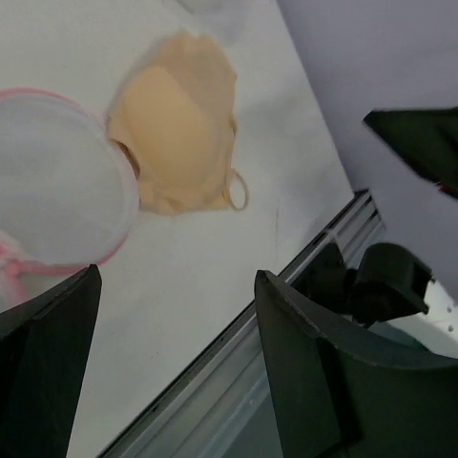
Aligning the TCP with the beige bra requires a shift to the left.
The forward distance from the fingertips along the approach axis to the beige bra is 25 cm.
